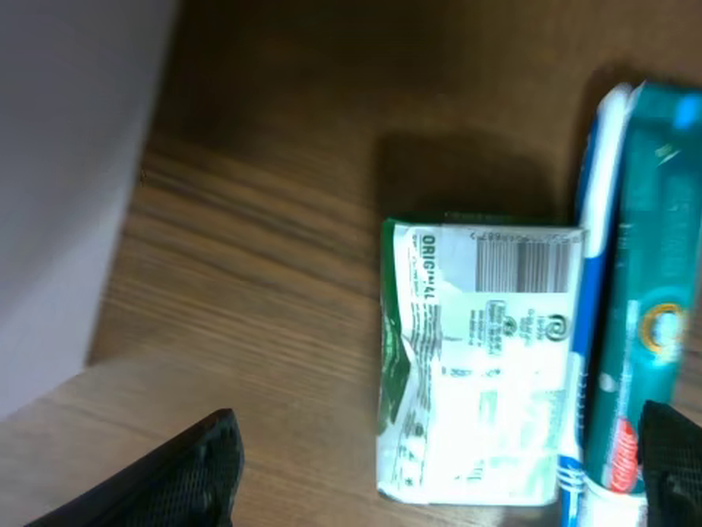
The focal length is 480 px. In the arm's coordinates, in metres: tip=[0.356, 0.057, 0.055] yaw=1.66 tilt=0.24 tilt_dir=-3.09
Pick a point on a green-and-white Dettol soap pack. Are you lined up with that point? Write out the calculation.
Green-and-white Dettol soap pack: pixel (480, 280)
Spot straight below the gripper: (421, 362)
Offset right in the image ≈ 0.015 m
Offset up in the image ≈ 0.024 m
Image right, in the arm's axes = (cos(yaw), sin(yaw)) = (cos(1.66), sin(1.66)) = (-0.089, 0.996)
Image up, in the arm's axes = (-sin(yaw), cos(yaw)) = (-0.996, -0.089)
Move = offset right × image right + offset up × image up = 0.015 × (-0.089, 0.996) + 0.024 × (-0.996, -0.089) = (-0.025, 0.013) m
Target = tip + move = (0.356, 0.057) + (-0.025, 0.013) = (0.331, 0.070) m
Length of the move = √((-0.025)² + 0.013²) = 0.028 m
Lined up (within 0.02 m)? 0.028 ≥ 0.02, so no
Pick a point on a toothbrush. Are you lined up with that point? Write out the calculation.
Toothbrush: pixel (600, 166)
Spot straight below the gripper: (421, 362)
Offset right in the image ≈ 0.053 m
Offset up in the image ≈ 0.053 m
Image right, in the arm's axes = (cos(yaw), sin(yaw)) = (cos(1.66), sin(1.66)) = (-0.089, 0.996)
Image up, in the arm's axes = (-sin(yaw), cos(yaw)) = (-0.996, -0.089)
Move = offset right × image right + offset up × image up = 0.053 × (-0.089, 0.996) + 0.053 × (-0.996, -0.089) = (-0.058, 0.048) m
Target = tip + move = (0.356, 0.057) + (-0.058, 0.048) = (0.298, 0.105) m
Length of the move = √((-0.058)² + 0.048²) = 0.075 m
Lined up (within 0.02 m)? 0.075 ≥ 0.02, so no
